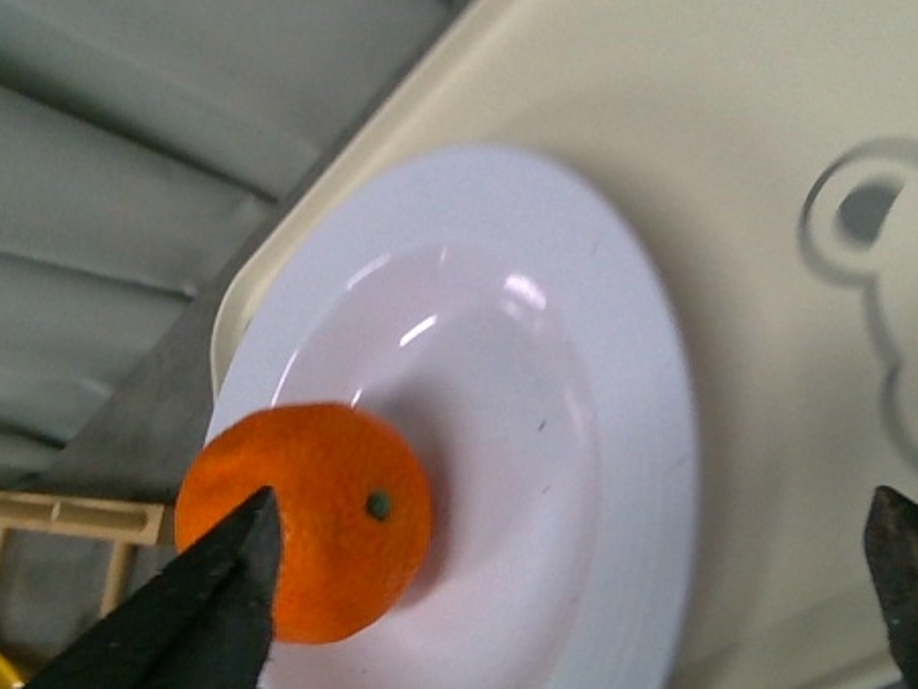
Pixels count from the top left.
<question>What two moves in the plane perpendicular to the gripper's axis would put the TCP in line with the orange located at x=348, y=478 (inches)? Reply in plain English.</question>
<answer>To center the orange located at x=348, y=478 on the tool axis, the gripper moves 1.9 inches to the left and 3.2 inches down.</answer>
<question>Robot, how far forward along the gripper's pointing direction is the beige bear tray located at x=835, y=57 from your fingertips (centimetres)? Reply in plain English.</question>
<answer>Along where the gripper points, the separation between its tips and the beige bear tray located at x=835, y=57 is 13.2 centimetres.</answer>
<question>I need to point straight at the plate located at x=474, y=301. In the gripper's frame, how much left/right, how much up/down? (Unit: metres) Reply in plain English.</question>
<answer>To center the plate located at x=474, y=301 on the tool axis, the gripper moves 0.014 metres to the left and 0.061 metres down.</answer>
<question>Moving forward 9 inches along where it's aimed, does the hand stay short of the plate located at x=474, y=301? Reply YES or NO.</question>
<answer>NO</answer>
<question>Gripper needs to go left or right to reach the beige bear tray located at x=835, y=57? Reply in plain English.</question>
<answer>The beige bear tray located at x=835, y=57 is positioned to the gripper's right.</answer>
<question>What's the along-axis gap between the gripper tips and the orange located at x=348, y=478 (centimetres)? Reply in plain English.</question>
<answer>In the gripper's forward direction, the gap from the tips to the orange located at x=348, y=478 measures 10.0 centimetres.</answer>
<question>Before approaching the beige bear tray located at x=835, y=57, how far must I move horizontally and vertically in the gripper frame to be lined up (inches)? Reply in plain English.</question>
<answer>Aligning the claw with the beige bear tray located at x=835, y=57 in the end effector's frame takes 3.1 inches to the right and 1.1 inches up.</answer>
